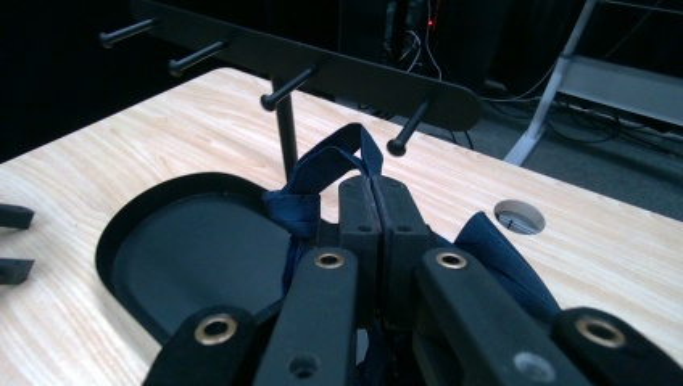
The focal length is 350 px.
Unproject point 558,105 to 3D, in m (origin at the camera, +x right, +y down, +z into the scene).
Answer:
(1.084, -0.442, 1.725)

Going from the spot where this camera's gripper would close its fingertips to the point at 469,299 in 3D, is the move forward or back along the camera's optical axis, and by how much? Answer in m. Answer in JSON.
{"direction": "back", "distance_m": 0.053}

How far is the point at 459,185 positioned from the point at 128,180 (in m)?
0.381

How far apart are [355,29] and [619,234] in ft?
3.942

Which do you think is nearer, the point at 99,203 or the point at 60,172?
the point at 99,203

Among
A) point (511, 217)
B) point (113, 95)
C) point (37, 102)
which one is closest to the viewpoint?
point (511, 217)

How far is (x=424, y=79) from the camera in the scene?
0.164 meters

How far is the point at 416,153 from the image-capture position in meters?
0.435

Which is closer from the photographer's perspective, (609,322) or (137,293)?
(609,322)

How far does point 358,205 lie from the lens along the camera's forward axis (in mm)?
94

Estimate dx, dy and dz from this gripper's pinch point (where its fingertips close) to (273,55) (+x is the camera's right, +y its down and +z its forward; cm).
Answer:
(-4.8, -8.9, 9.0)

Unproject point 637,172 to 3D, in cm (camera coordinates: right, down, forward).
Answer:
(118.7, -8.5, 138.6)

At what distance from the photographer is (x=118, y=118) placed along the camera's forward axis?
1.675 feet

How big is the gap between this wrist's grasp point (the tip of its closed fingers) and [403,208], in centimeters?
2.4

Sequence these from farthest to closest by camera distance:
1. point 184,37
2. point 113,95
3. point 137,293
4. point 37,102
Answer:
1. point 113,95
2. point 37,102
3. point 137,293
4. point 184,37

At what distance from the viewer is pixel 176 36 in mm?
238

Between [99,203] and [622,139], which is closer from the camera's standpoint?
[99,203]

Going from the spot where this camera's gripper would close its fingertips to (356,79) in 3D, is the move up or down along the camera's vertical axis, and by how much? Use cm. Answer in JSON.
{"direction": "up", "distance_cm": 6.8}

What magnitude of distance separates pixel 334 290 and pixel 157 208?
0.355 metres

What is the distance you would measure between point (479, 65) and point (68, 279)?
151.2cm

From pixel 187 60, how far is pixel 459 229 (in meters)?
0.276

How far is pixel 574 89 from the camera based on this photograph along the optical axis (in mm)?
1336

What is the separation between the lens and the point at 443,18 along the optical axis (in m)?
1.691

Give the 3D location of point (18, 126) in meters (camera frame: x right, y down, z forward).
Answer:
(-0.689, -0.146, 0.744)

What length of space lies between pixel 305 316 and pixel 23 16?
96.5 cm

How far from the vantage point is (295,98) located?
0.542 m

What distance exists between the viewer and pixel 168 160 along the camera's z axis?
434 mm
